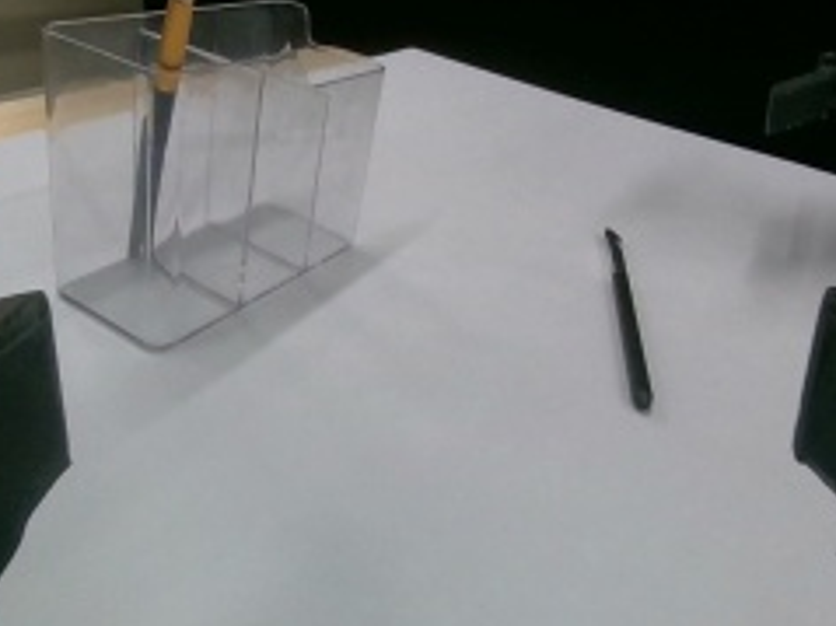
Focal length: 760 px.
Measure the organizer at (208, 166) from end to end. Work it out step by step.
Real span ≈ 12.2 cm
Edges: (211, 8), (226, 312)
Span in pixels = sqrt((226 - 211)^2 + (312 - 8)^2) = 304 px
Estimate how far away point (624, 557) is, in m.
0.218
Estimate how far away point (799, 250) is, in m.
0.437
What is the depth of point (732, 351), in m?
0.331
